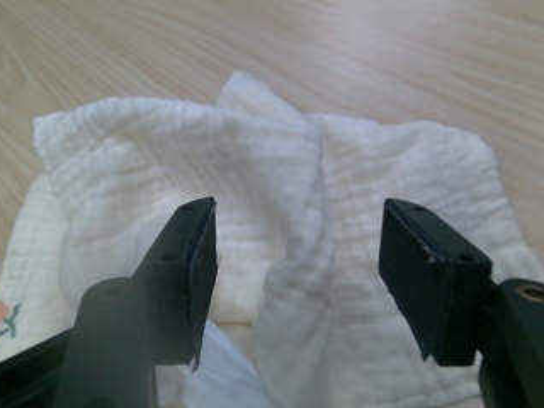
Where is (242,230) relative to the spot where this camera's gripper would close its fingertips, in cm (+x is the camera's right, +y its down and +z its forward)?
(-1.9, 0.4, 4.0)

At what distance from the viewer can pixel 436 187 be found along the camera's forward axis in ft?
0.539

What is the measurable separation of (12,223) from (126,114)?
0.343 ft

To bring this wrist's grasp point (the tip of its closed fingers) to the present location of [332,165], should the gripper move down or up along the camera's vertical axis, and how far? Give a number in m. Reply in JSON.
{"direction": "up", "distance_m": 0.025}

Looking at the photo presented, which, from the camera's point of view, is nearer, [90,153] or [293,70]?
[90,153]

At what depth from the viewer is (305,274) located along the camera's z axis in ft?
0.425

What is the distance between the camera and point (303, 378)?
4.51 inches

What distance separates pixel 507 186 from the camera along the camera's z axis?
0.525 ft

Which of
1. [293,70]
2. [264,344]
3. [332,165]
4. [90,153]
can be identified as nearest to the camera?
[264,344]

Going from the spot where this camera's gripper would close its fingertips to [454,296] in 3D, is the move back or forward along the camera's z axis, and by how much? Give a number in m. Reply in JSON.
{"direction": "back", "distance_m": 0.044}

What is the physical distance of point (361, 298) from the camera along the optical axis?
14.3 centimetres

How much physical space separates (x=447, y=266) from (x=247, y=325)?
9.1cm

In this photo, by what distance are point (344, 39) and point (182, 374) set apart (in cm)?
20.6

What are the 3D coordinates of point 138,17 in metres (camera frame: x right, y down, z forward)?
(-0.104, -0.145, 0.285)

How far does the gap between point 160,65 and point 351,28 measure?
12.7 cm

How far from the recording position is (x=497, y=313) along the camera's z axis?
0.065 metres

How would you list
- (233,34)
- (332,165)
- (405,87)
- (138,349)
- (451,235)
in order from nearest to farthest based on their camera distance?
(138,349)
(451,235)
(332,165)
(405,87)
(233,34)

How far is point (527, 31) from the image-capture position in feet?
0.689

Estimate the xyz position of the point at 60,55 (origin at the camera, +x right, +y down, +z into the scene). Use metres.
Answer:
(-0.159, -0.112, 0.273)

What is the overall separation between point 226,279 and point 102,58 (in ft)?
0.666

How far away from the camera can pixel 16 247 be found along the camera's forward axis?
0.529 ft

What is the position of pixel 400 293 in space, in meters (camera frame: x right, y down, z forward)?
(0.031, 0.021, 0.089)

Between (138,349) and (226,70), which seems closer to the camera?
(138,349)

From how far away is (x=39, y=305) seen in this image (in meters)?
0.143

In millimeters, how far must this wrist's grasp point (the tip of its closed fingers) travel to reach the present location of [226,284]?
52

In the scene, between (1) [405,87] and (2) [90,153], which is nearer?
(2) [90,153]

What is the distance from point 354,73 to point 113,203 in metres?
0.149
